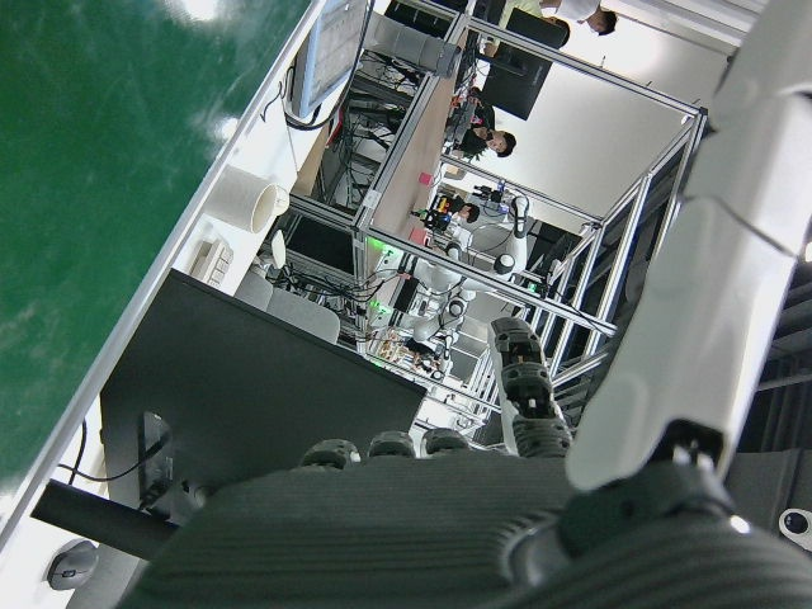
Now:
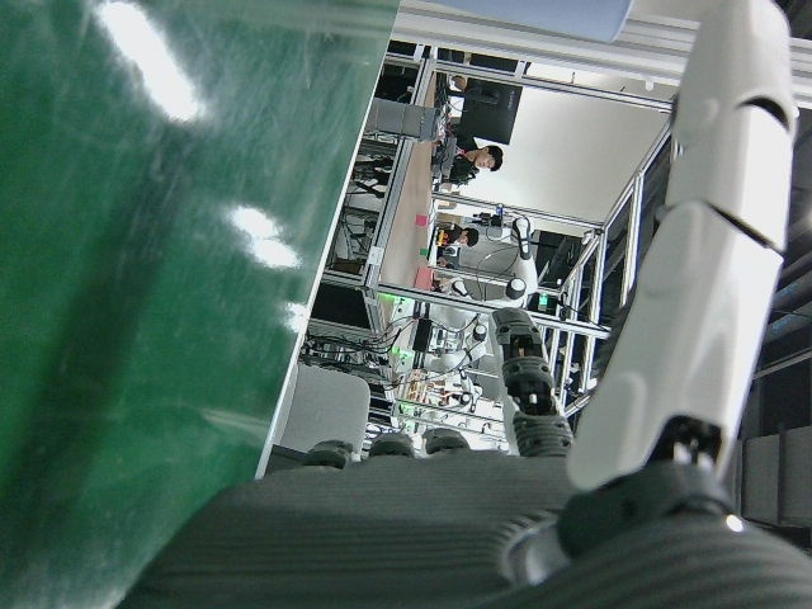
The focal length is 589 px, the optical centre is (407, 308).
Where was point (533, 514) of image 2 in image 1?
on the gripper
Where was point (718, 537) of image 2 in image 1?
on the gripper
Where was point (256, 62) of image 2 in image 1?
out of view
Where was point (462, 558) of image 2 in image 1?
on the gripper
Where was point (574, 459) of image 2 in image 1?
on the gripper
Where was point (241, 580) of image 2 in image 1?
on the gripper
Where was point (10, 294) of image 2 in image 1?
out of view
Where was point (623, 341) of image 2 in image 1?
on the gripper
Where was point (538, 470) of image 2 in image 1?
on the gripper
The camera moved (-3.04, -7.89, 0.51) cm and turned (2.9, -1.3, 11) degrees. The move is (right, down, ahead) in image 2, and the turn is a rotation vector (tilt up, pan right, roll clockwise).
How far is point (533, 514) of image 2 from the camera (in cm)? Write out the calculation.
In image 1: it moves with the camera, so can't triangulate
Depth ≈ 8.4 cm
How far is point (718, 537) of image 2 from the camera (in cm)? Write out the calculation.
In image 1: it moves with the camera, so can't triangulate
Depth ≈ 6.4 cm
